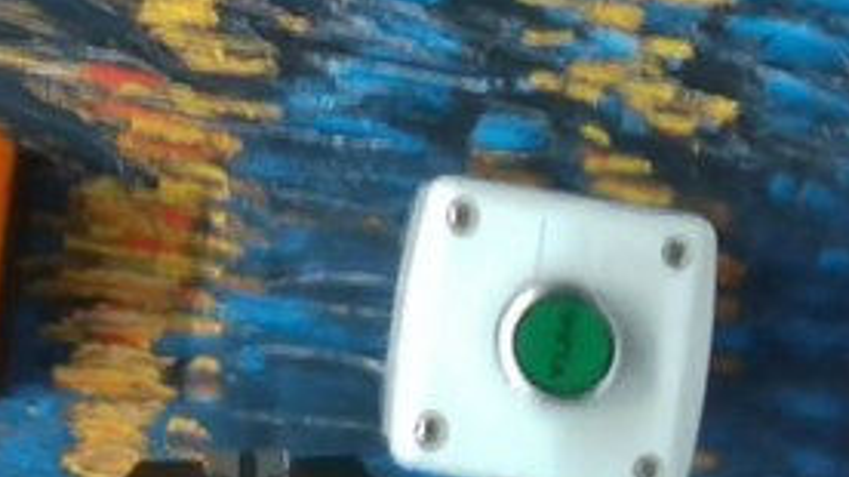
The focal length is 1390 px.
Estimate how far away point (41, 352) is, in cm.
41.3
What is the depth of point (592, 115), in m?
0.413
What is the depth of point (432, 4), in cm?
41.8
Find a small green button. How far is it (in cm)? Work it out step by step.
Location: (561, 340)
Edge pixels: (526, 310), (598, 381)
Size in the image = √((598 − 526)² + (381 − 310)²) = 101 px
Actual size ≈ 2.3 cm
Distance from the camera = focal length × actual size ÷ size in the image = 1390 × 2.3 ÷ 101 = 31.7 cm
